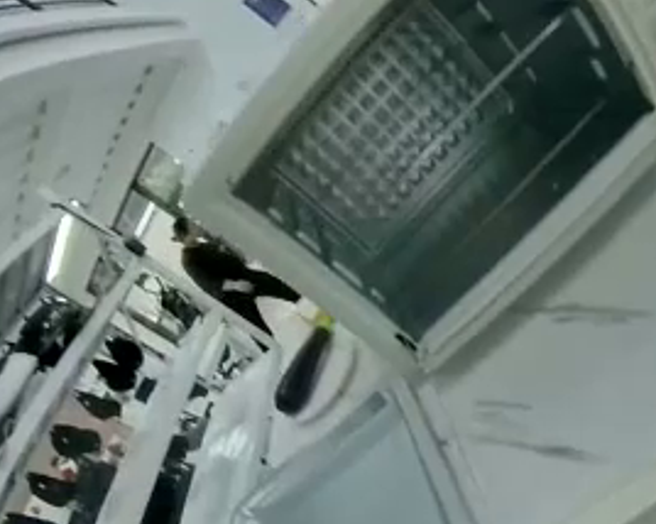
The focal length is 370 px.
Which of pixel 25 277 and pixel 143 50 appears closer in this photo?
pixel 25 277

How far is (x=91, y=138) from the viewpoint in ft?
12.443

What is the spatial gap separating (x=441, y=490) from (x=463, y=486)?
0.066 feet

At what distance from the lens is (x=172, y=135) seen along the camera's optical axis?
4.565 m

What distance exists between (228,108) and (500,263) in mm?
4608

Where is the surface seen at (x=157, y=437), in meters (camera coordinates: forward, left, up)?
(1.157, 0.625, -0.611)

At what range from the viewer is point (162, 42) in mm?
3291

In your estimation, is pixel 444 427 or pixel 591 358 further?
pixel 444 427

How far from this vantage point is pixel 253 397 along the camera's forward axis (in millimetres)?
1717

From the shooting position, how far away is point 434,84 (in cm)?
49.8

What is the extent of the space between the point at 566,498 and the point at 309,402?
0.361 metres

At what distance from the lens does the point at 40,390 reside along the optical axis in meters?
0.964

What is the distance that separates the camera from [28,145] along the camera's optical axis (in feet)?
8.659

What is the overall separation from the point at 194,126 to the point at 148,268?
3.398 metres

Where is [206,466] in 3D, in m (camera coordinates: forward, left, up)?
(1.639, 0.631, -1.027)

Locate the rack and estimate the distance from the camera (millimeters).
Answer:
(461, 118), 513 millimeters

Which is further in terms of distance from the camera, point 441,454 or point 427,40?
point 427,40

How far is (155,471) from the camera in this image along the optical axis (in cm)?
106.0
